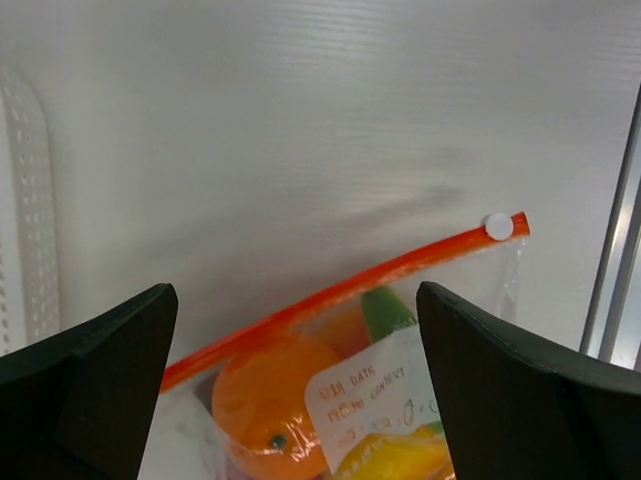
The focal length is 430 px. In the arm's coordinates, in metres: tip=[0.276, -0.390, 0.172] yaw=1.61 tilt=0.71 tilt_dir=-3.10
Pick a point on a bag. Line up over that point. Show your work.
Bag: at (312, 402)
Where the gripper would land: (300, 231)
Error right in the picture ≈ 0.006 m
Error up in the picture ≈ -0.064 m
Picture right, in the arm's axes = (cos(yaw), sin(yaw)) = (cos(1.61), sin(1.61)) = (-0.039, 0.999)
Picture up, in the arm's axes = (-sin(yaw), cos(yaw)) = (-0.999, -0.039)
Move = error right × picture right + error up × picture up = 0.006 × (-0.039, 0.999) + (-0.064) × (-0.999, -0.039) = (0.064, 0.008) m
Goal = tip + move = (0.276, -0.390) + (0.064, 0.008) = (0.340, -0.382) m
Length of the move = √(0.064² + 0.008²) = 0.064 m
Lined up already (within 0.02 m)? 0.064 ≥ 0.02, so no
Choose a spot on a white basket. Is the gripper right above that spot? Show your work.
White basket: at (14, 293)
Where the gripper would land: (300, 231)
Error right in the picture ≈ -0.143 m
Error up in the picture ≈ -0.016 m
Picture right, in the arm's axes = (cos(yaw), sin(yaw)) = (cos(1.61), sin(1.61)) = (-0.039, 0.999)
Picture up, in the arm's axes = (-sin(yaw), cos(yaw)) = (-0.999, -0.039)
Move = error right × picture right + error up × picture up = -0.143 × (-0.039, 0.999) + (-0.016) × (-0.999, -0.039) = (0.022, -0.142) m
Goal = tip + move = (0.276, -0.390) + (0.022, -0.142) = (0.298, -0.532) m
Length of the move = √(0.022² + (-0.142)²) = 0.144 m
Lined up (within 0.02 m)? 0.144 ≥ 0.02, so no
